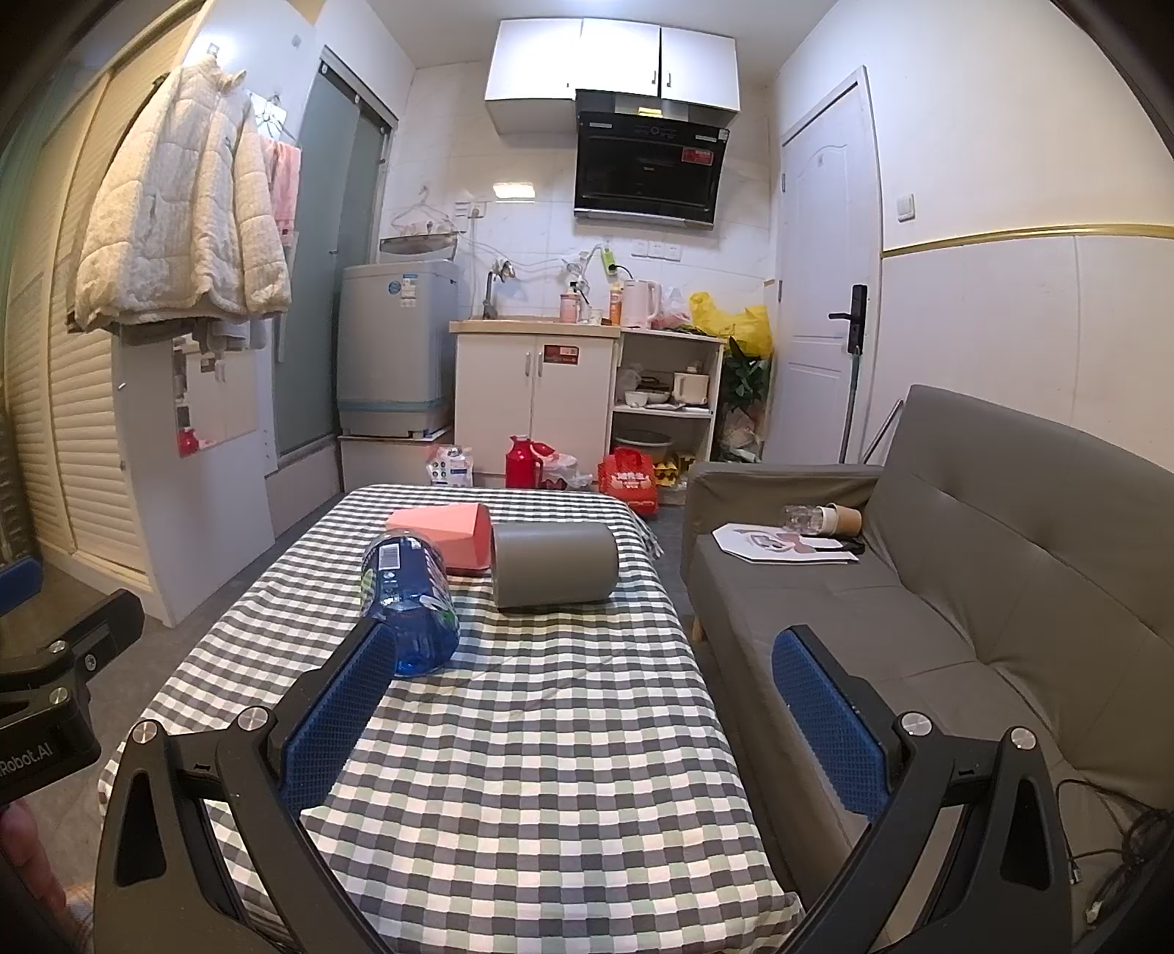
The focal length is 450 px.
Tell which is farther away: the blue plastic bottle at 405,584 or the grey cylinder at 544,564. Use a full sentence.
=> For the blue plastic bottle at 405,584 versus the grey cylinder at 544,564, the deeper object is the grey cylinder.
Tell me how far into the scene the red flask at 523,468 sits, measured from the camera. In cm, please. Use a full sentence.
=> From the viewpoint of this photo, the red flask at 523,468 is 168 centimetres away.
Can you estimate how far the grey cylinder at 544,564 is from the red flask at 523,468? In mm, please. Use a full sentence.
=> Measured point to point, the red flask at 523,468 and the grey cylinder at 544,564 are 1349 millimetres apart.
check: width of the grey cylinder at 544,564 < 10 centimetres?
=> Yes
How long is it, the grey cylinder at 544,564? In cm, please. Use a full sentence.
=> The maximum extent of the grey cylinder at 544,564 is roughly 10 centimetres.
